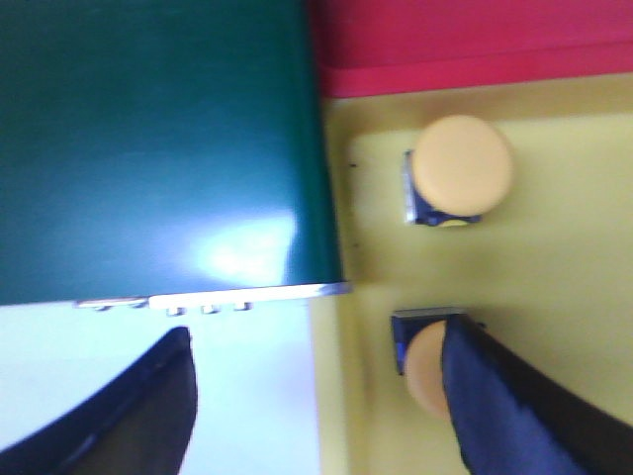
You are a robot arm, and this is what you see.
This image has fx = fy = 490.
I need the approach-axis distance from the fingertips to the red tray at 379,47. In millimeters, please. 184 mm.
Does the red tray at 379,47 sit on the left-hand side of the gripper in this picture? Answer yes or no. No.
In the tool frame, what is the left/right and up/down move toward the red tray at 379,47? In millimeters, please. 31 mm right and 68 mm up.
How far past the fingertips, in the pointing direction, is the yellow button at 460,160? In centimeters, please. 8.5 cm.
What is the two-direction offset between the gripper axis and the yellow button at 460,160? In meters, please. 0.052 m right and 0.029 m up.
